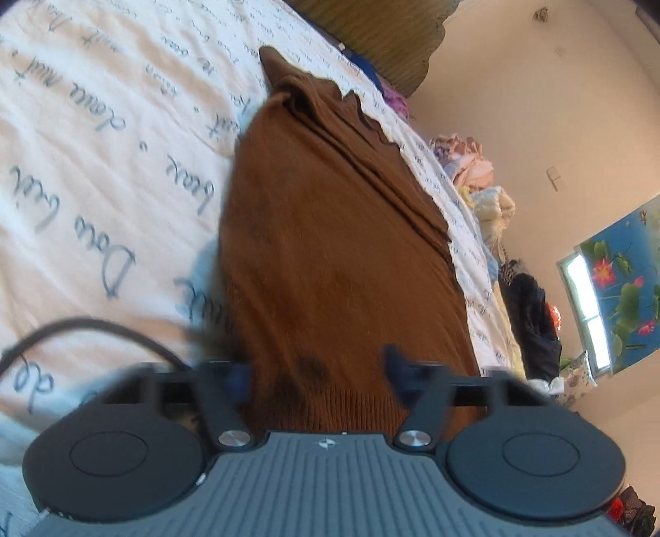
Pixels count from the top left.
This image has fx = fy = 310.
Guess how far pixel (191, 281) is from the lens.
133 millimeters
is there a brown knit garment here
yes
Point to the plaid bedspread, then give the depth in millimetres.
no plaid bedspread in this image
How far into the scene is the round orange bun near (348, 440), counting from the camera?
not in the image
